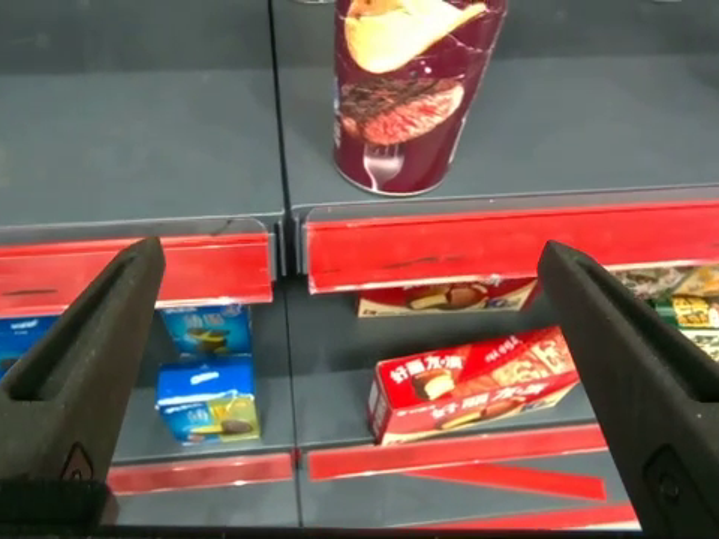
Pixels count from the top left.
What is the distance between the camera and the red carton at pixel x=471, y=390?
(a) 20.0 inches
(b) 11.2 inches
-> (a)
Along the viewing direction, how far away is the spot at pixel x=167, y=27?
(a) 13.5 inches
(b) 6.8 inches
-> (a)
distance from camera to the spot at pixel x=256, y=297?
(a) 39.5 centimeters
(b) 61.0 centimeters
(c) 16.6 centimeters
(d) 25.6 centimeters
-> (d)
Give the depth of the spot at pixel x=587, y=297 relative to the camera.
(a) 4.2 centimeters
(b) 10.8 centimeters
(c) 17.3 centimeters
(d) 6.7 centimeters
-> (b)
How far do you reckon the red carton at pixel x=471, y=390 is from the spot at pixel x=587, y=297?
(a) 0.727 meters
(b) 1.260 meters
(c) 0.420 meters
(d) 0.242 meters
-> (c)
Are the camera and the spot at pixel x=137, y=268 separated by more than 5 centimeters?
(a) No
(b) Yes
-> (b)
